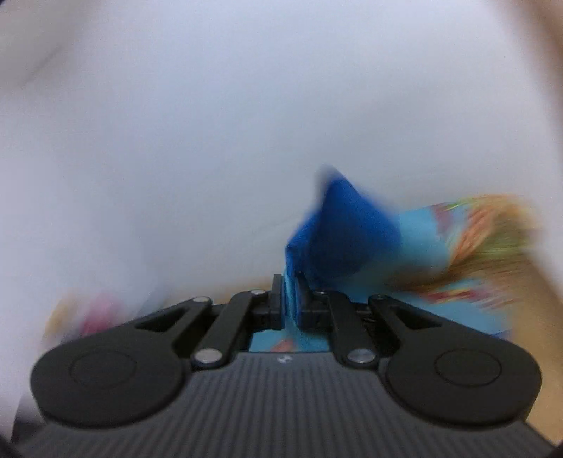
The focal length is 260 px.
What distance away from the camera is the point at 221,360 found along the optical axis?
59mm

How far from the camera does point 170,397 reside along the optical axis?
1.80 inches

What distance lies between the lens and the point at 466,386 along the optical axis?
0.044 meters

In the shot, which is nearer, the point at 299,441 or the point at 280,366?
the point at 299,441

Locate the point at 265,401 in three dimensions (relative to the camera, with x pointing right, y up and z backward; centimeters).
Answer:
(-0.4, -3.3, -4.8)

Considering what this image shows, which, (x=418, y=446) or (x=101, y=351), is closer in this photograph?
(x=418, y=446)

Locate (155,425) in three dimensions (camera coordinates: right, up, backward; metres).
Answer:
(-0.026, -0.037, -0.038)

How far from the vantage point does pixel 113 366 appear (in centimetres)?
5.1

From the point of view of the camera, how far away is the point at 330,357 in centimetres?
6.1

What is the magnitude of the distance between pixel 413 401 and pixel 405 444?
12 mm

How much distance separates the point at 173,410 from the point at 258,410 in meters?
0.018

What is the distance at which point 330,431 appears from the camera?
3.9 cm

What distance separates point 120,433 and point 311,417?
3.9 centimetres

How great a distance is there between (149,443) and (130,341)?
0.035 meters

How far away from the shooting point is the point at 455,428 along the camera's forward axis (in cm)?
3.5

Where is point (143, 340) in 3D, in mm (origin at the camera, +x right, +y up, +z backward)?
(-41, -28, -63)

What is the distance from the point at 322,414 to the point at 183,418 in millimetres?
28

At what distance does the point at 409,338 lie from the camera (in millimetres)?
66

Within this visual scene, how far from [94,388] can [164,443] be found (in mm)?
24

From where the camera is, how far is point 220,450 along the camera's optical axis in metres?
0.035
